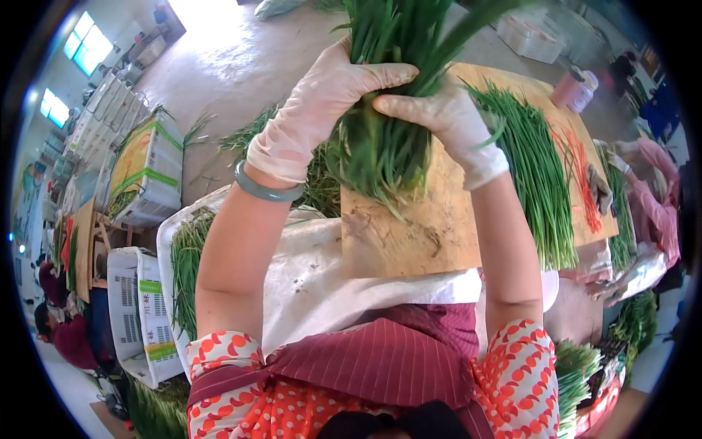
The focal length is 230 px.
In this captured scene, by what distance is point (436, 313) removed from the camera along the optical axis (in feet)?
1.19

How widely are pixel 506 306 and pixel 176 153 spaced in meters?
1.62

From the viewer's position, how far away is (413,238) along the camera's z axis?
15.83 inches

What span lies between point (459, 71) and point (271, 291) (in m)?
0.77

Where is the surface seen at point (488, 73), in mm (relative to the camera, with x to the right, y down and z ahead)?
(436, -467, 512)

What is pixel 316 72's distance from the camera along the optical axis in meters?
0.15

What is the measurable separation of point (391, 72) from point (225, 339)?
0.870 feet

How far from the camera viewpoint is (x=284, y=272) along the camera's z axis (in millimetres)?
442

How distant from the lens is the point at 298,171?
7.51 inches

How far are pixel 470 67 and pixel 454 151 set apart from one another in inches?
23.47

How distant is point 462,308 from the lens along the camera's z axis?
37.2 centimetres

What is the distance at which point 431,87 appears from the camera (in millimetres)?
163

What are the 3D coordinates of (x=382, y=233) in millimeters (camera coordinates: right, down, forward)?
(52, 28, 412)

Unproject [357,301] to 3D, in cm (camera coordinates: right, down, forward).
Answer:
(0.7, 14.0, 36.0)

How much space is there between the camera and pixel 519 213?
18.4cm

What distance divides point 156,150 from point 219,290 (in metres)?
1.23

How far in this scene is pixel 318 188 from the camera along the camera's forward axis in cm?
80.9

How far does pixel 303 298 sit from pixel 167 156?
1229 millimetres
